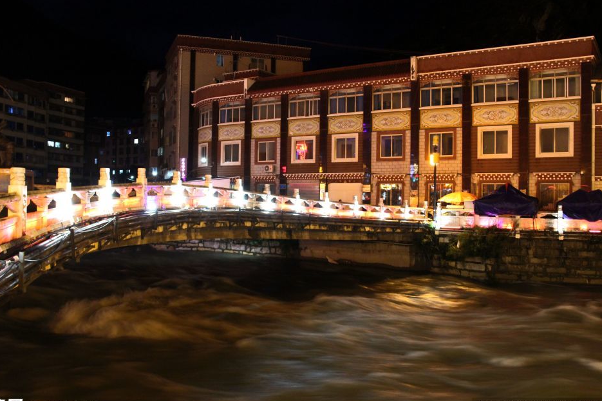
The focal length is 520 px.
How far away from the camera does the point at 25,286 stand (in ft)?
32.8

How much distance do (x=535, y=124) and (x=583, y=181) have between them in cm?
438

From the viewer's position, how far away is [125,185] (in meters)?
16.7

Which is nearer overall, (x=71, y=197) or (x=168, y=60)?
(x=71, y=197)

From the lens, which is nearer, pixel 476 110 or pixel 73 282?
pixel 73 282

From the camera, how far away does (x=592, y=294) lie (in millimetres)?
20149

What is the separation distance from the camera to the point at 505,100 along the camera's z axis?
32.6 meters

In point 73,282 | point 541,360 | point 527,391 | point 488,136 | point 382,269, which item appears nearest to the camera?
point 527,391

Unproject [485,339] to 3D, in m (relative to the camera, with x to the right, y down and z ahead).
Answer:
(4.91, 3.70, 13.90)

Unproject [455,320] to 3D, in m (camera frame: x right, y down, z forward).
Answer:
(4.87, 3.78, 16.47)

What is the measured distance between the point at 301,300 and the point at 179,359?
8173 millimetres

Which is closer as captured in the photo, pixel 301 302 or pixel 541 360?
pixel 541 360

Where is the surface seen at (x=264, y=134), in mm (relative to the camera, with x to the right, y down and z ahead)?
(-2845, -5087, 40046)

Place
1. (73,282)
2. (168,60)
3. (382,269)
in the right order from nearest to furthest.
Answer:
(73,282) < (382,269) < (168,60)

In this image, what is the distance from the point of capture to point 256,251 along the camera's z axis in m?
30.6

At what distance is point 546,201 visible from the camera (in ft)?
104

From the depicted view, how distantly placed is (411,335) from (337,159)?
23945 millimetres

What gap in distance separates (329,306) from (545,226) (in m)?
11.7

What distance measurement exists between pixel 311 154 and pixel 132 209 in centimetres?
2269

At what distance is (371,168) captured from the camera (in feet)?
119

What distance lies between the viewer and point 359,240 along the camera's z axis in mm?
25793

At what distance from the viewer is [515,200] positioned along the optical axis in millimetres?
24166

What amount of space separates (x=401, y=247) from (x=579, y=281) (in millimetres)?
7684
